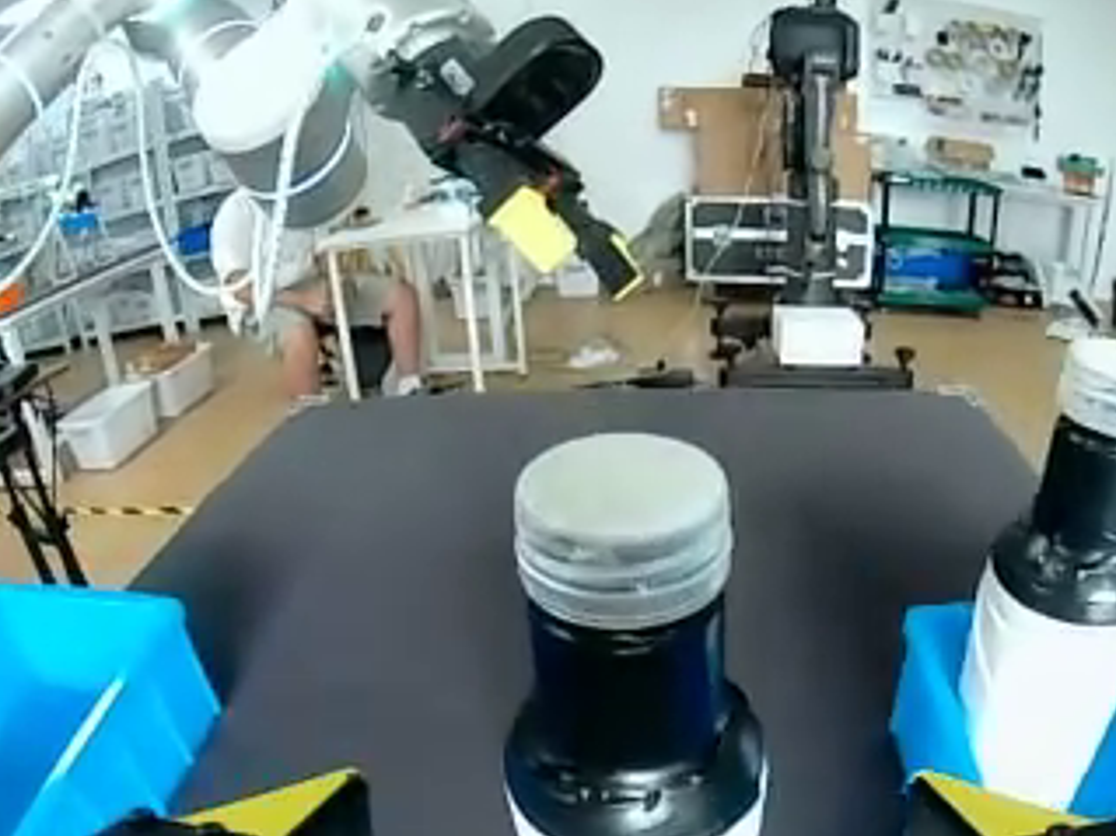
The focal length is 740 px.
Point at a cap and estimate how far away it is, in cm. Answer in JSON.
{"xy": [620, 512], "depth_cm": 12.6}
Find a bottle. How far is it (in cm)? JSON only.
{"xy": [634, 750], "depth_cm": 14.4}
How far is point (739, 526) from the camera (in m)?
0.491
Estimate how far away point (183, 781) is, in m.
0.288
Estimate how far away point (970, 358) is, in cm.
299.1
